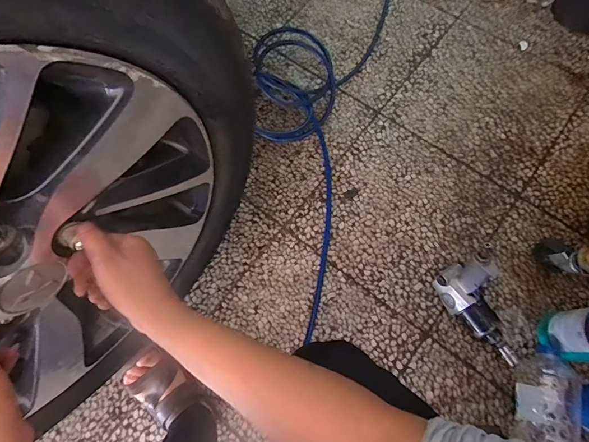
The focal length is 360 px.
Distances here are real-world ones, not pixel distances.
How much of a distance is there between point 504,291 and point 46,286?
80.7cm

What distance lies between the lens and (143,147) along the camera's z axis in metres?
0.361

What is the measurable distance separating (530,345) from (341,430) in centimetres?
59.5

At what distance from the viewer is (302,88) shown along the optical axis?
37.52 inches

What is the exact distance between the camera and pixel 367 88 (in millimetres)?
954

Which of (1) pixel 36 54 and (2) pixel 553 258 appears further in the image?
(2) pixel 553 258

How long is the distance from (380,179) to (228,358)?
63.2cm

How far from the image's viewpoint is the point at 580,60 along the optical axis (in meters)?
0.940

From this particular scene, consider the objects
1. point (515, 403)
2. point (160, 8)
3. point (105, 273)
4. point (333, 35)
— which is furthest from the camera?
point (333, 35)

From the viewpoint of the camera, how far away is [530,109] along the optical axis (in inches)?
35.46

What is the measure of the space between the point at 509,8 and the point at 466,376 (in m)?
0.978

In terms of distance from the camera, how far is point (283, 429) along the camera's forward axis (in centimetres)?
33.9

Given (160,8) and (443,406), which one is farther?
(443,406)

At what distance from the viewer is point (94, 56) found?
26.4 cm

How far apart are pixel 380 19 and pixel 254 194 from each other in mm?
616

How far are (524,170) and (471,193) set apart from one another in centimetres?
14.5

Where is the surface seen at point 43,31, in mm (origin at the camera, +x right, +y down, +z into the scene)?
(-153, -116, 226)

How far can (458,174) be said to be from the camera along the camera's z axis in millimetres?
860

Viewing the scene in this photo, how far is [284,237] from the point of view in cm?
84.3

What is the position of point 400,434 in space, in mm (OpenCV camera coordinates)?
(98, 197, 332)

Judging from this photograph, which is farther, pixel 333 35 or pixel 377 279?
pixel 333 35

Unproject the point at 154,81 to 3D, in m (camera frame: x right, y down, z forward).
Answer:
(-0.121, -0.122, 0.320)

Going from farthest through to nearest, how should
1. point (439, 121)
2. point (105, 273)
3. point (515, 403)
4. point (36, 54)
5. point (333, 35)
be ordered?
1. point (333, 35)
2. point (439, 121)
3. point (515, 403)
4. point (105, 273)
5. point (36, 54)
